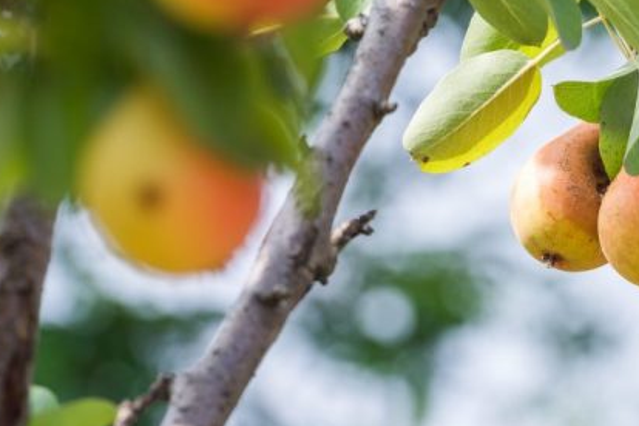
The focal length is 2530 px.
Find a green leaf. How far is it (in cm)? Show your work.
Position in the image: (473, 110)
Edge pixels: (412, 158), (533, 59)
Size in pixels = √((533 - 412)² + (158 - 59)²) = 156 px
Physical size ≈ 7.1 cm
Distance from the camera = focal length · physical size / size in pixels = 2530 · 7.1 / 156 = 115.1 cm
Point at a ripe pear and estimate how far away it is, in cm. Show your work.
Position in the image: (164, 189)
Edge pixels: (98, 127), (232, 253)
Size in pixels = √((232 - 98)² + (253 - 127)²) = 184 px
Physical size ≈ 5.0 cm
Distance from the camera = focal length · physical size / size in pixels = 2530 · 5.0 / 184 = 68.8 cm
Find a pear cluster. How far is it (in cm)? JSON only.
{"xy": [619, 212], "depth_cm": 113.5}
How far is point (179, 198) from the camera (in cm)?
68.1
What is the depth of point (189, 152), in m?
0.683
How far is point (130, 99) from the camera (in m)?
0.683
